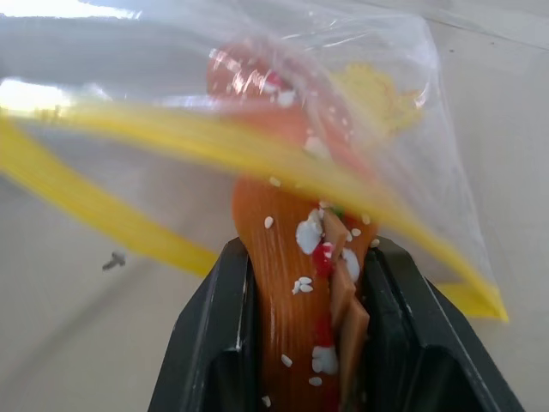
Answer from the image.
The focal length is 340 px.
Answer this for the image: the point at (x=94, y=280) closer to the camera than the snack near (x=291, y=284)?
no

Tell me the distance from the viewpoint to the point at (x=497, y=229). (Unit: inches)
Around 4.4 inches.

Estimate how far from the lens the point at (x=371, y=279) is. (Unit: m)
The point at (x=371, y=279) sits about 0.067 meters away.

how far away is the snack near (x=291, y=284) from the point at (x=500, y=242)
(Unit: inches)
Roughly 3.3 inches in a straight line.

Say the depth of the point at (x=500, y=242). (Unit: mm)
Estimated at 110 millimeters.

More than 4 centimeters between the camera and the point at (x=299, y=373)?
yes

